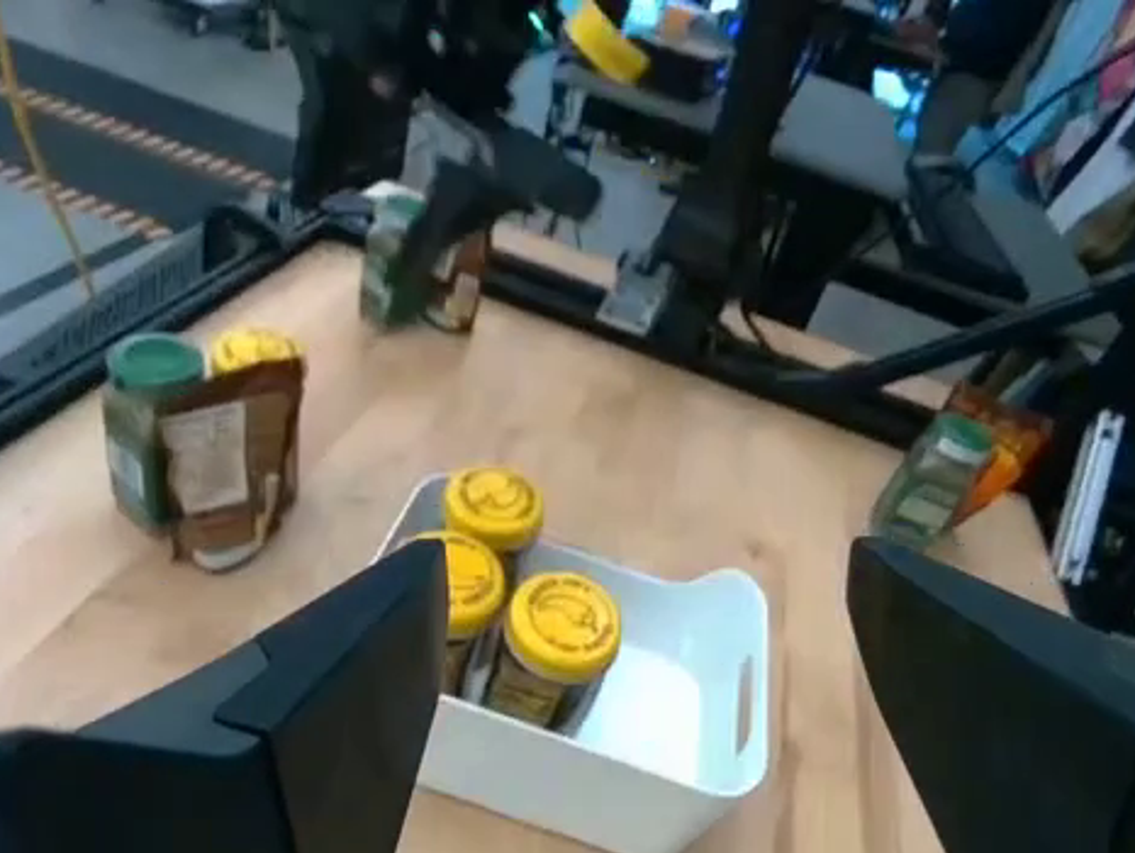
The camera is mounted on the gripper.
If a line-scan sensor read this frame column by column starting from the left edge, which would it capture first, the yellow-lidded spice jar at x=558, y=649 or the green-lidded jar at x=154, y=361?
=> the green-lidded jar
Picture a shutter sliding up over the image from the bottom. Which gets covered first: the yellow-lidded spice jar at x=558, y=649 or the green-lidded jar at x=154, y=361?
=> the yellow-lidded spice jar
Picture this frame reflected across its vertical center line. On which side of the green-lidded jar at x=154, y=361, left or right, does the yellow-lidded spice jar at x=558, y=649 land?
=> left
